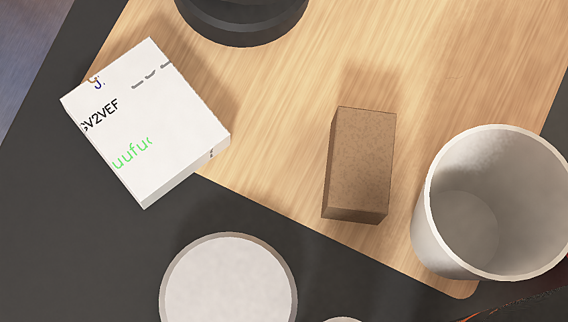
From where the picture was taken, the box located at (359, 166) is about 55.6 centimetres away.
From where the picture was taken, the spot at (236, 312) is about 53.1 centimetres away.
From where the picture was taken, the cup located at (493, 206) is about 58.7 centimetres away.
